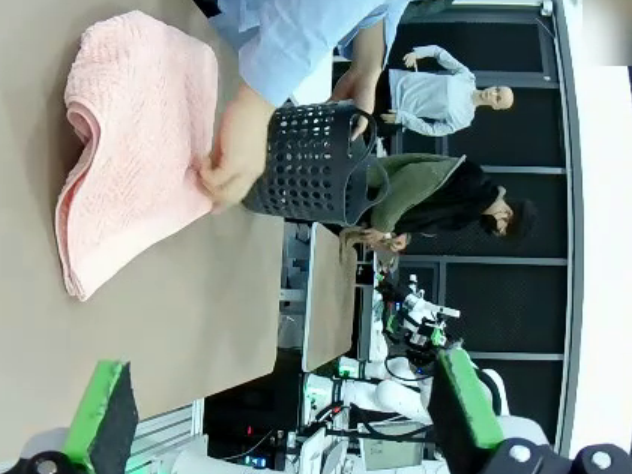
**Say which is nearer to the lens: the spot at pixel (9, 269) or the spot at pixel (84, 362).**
The spot at pixel (9, 269)

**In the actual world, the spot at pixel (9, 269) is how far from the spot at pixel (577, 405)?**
4.83m

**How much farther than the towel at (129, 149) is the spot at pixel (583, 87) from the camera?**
4.04m

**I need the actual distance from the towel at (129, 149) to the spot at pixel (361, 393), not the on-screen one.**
1.78m

